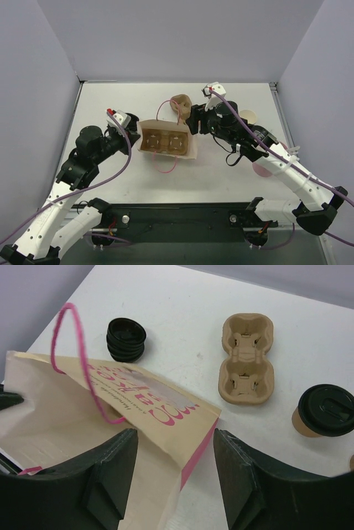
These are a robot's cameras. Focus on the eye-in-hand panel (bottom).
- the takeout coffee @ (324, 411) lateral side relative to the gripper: right
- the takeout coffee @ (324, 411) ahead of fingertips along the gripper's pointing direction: 0.12 m
